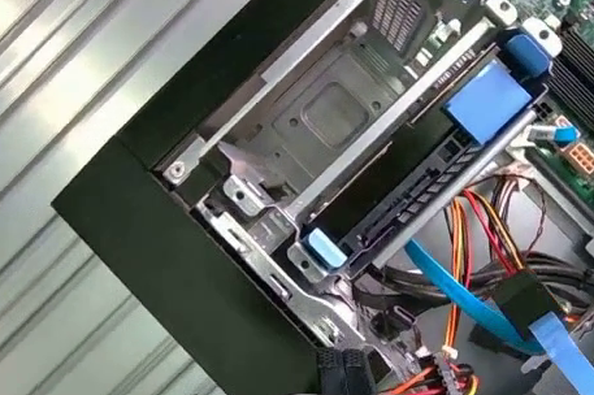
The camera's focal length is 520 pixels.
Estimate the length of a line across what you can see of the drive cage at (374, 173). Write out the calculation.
Actual span ≈ 14.0 cm
Opposite edges: (262, 283), (535, 18)
Apparent span = √((535 − 262)² + (283 − 18)²) = 380 px
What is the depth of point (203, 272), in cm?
18.1
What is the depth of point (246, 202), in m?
0.195
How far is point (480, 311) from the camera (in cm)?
22.1
